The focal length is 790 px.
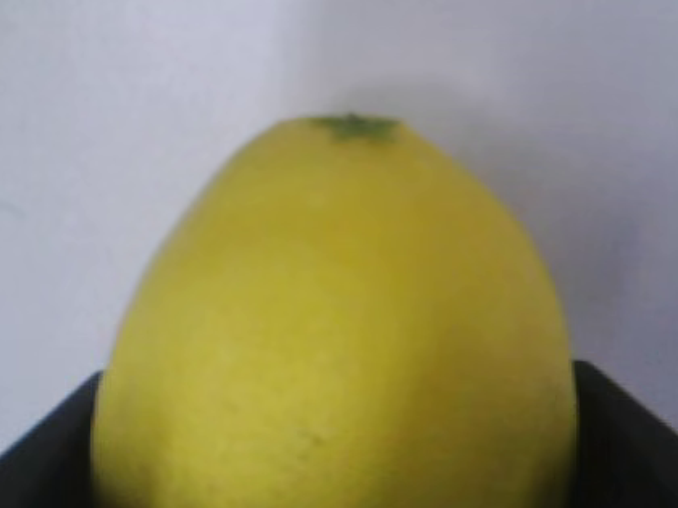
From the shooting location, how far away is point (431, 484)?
0.270 ft

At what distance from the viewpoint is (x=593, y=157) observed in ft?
0.461

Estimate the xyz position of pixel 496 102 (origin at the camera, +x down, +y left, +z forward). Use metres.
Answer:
(-0.027, -0.028, 0.139)

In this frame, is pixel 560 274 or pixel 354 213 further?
pixel 560 274

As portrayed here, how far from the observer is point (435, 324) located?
3.33 inches

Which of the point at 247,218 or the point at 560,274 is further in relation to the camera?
the point at 560,274

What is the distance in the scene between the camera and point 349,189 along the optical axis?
0.091m

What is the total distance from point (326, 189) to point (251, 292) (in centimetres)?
1.6

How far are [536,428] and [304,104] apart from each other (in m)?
0.075

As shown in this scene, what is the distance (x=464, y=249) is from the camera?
3.60 inches

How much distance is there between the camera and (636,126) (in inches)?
5.44

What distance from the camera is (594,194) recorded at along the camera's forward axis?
0.468ft

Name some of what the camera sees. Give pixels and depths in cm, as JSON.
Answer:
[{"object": "lemon", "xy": [336, 412], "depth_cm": 8.0}]

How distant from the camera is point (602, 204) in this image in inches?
5.63

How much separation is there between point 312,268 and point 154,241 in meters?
0.075

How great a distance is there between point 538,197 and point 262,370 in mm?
80

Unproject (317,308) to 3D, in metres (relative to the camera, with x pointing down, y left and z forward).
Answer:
(0.006, 0.002, 0.083)
